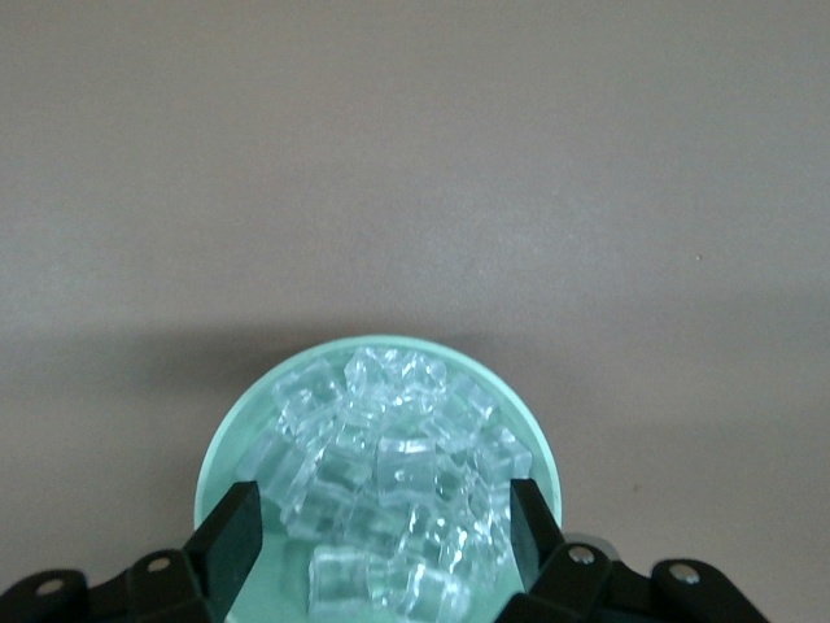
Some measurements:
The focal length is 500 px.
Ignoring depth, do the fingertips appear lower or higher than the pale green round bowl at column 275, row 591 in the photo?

Higher.

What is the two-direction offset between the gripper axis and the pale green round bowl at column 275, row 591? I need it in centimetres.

4.5 cm left, 5.3 cm down.

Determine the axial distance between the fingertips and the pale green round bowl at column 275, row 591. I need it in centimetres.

Approximately 2.7 cm.

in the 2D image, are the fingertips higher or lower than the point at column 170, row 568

Higher.

